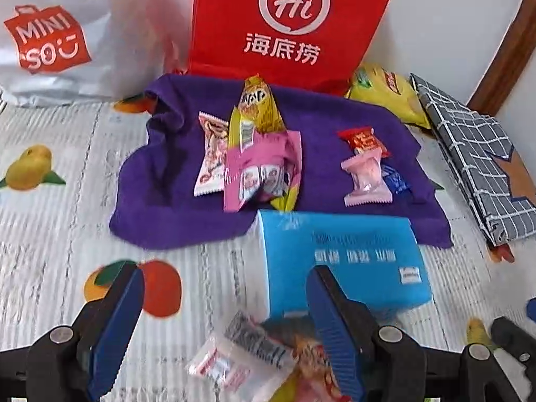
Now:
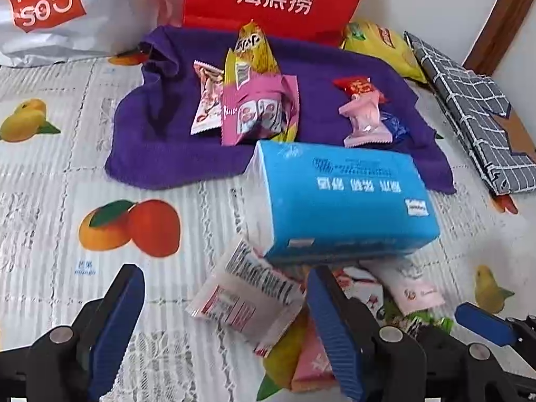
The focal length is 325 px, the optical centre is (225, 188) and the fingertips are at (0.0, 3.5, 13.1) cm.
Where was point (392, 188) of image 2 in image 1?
[387, 257]
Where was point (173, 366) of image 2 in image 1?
out of view
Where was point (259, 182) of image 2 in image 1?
[259, 250]
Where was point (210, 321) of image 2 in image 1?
[207, 380]
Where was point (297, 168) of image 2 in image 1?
[296, 241]
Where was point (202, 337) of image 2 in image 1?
[199, 393]
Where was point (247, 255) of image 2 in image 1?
[244, 323]
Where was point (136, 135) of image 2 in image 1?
[140, 198]
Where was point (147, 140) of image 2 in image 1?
[151, 204]
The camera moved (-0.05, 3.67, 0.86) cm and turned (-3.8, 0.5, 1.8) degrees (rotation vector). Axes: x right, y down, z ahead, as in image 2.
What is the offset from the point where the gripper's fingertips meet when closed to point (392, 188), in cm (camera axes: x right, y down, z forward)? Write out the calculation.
Same point in image 1: (387, 257)
Lens distortion: too large to triangulate
Estimated depth ≈ 23.8 cm
Right of the camera ≈ 13.5 cm
Down from the camera ≈ 0.0 cm
From the fingertips = (right, down, depth) - fingertips = (13.5, 0.0, 23.8) - (0.0, 3.5, 13.1) = (13.5, -3.5, 10.7) cm
Is that point where the fingertips would close? no
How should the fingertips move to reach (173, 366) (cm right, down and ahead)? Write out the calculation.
Same point in image 1: out of view, so can't triangulate
Estimated depth ≈ 19.4 cm
Right of the camera ≈ -3.5 cm
Down from the camera ≈ 12.1 cm
From the fingertips = (right, down, depth) - fingertips = (-3.5, 12.1, 19.4) - (0.0, 3.5, 13.1) = (-3.5, 8.6, 6.3) cm
Is that point where the fingertips would close? no
